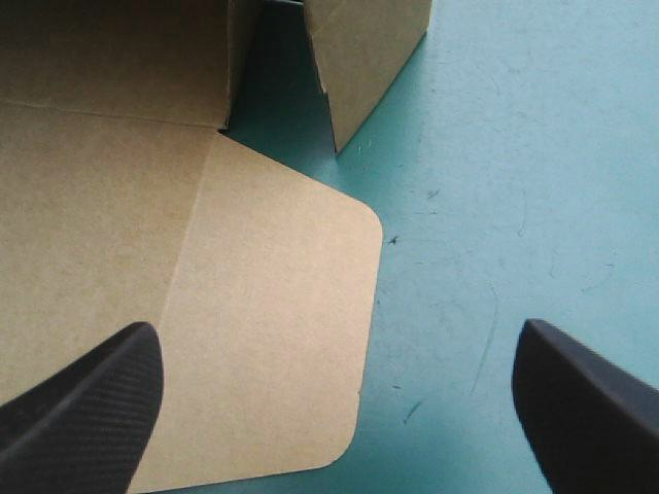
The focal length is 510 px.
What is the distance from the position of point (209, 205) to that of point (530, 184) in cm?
16.2

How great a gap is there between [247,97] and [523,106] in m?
0.151

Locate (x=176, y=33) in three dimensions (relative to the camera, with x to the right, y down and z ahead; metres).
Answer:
(-0.086, -0.108, 0.292)

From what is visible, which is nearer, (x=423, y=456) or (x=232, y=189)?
(x=423, y=456)

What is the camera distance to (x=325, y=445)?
0.217 metres

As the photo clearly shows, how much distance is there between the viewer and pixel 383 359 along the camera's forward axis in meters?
0.231

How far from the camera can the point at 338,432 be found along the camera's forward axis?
219 mm

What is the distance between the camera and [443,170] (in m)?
0.264

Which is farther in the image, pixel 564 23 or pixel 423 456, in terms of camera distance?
pixel 564 23

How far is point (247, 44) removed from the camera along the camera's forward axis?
0.283m

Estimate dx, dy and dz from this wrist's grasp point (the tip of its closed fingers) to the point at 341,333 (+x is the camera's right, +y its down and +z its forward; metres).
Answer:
(0.005, 0.019, 0.112)

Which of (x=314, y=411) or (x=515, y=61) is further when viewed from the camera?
(x=515, y=61)

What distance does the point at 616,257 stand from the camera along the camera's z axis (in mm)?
242

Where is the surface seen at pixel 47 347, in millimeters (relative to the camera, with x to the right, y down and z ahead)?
(-124, 55, 228)

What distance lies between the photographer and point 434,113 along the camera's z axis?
27.6 centimetres

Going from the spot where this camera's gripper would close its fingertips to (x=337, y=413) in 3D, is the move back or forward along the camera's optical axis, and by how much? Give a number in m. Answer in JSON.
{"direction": "forward", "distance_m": 0.099}

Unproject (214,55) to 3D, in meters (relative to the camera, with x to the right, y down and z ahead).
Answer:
(-0.064, -0.095, 0.288)

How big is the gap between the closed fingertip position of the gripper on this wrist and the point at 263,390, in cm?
11.6

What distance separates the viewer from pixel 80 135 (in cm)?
26.4

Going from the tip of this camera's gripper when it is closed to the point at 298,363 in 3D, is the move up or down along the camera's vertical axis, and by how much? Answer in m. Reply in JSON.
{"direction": "down", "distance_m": 0.031}

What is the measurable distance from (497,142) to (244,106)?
0.454ft

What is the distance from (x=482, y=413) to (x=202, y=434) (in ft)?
0.396

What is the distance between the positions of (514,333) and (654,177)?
0.359ft

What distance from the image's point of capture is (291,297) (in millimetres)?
240
